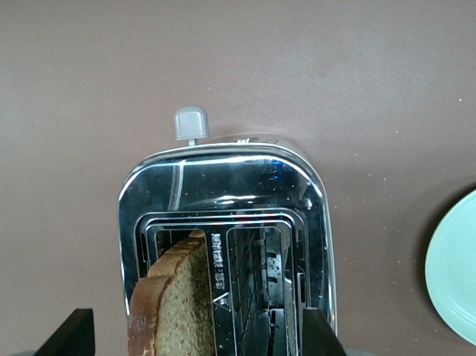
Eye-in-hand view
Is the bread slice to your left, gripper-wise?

yes

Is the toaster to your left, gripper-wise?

no

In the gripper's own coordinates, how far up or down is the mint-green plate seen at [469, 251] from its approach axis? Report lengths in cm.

down by 3.2 centimetres

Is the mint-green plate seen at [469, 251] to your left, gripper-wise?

no

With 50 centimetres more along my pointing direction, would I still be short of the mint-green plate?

no

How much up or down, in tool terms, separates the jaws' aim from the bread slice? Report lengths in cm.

down by 4.2 centimetres

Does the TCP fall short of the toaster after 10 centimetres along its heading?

no

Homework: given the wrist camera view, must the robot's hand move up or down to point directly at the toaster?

up

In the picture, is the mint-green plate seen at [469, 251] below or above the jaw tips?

above

